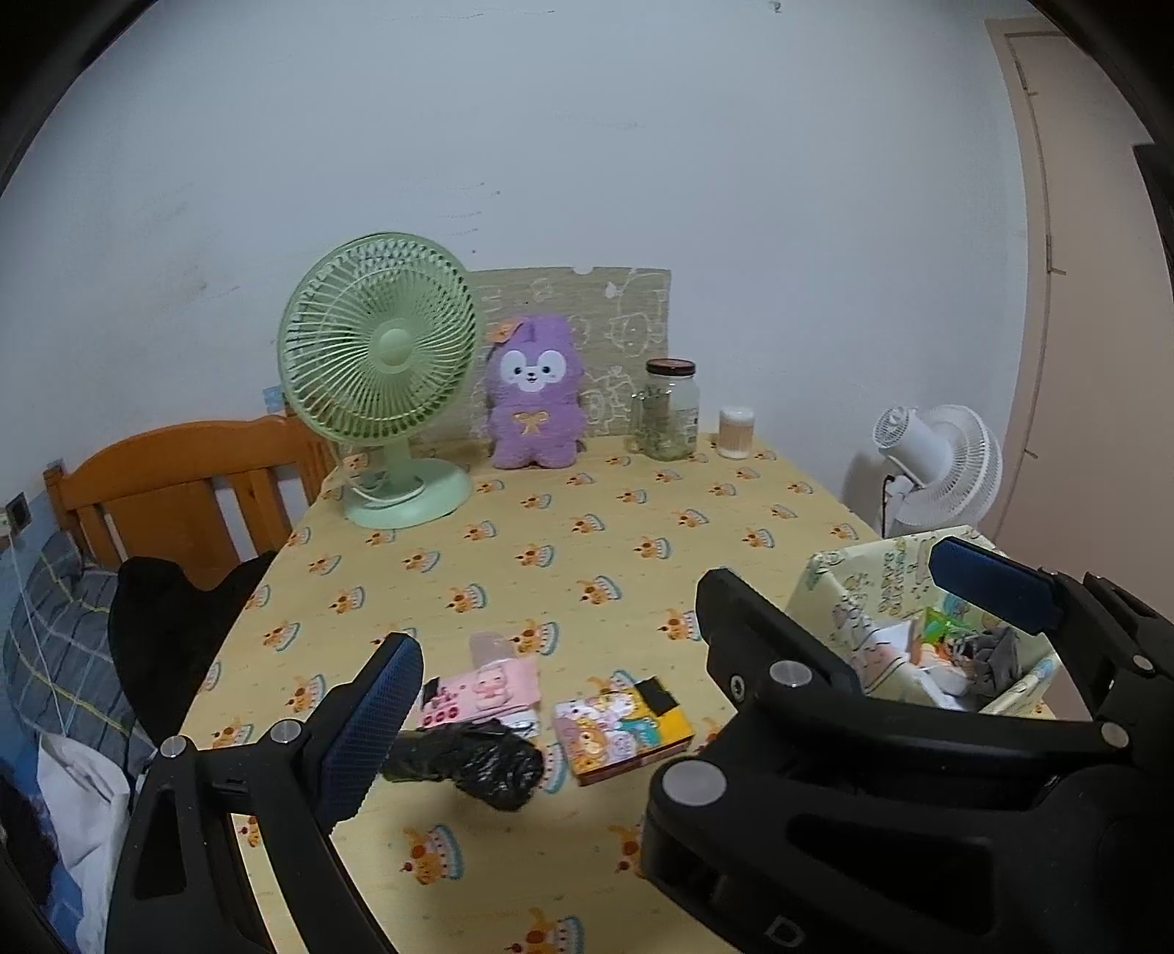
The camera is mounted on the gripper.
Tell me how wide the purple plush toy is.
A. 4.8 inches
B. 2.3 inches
A. 4.8 inches

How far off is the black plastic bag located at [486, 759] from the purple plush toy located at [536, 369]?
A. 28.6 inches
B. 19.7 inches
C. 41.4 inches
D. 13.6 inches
B. 19.7 inches

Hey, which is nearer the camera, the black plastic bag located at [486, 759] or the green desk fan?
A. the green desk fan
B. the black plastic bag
B. the black plastic bag

